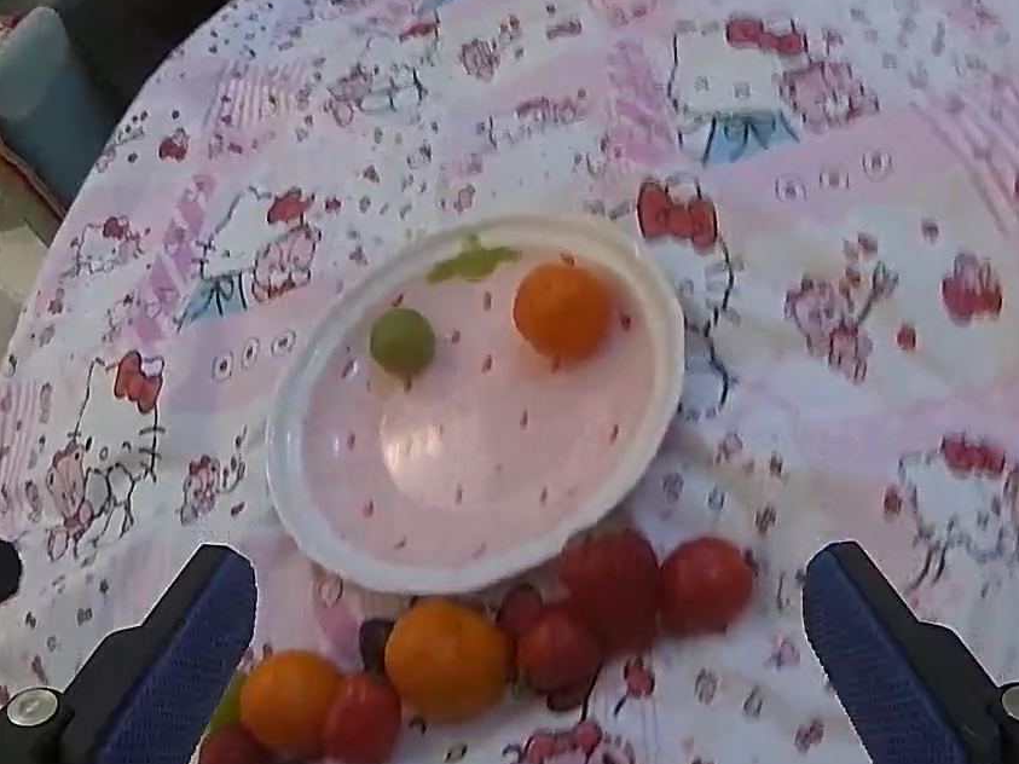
<question>Suppose the picture is spun 180°: on which side of the orange located at 563,310 does the green fruit located at 403,339 land, right or left?</question>
<answer>Right.</answer>
<question>Suppose a bug flipped the camera feed horizontally. Would the green fruit located at 403,339 then show up to the right or left of the orange located at 563,310?</question>
<answer>Right.</answer>
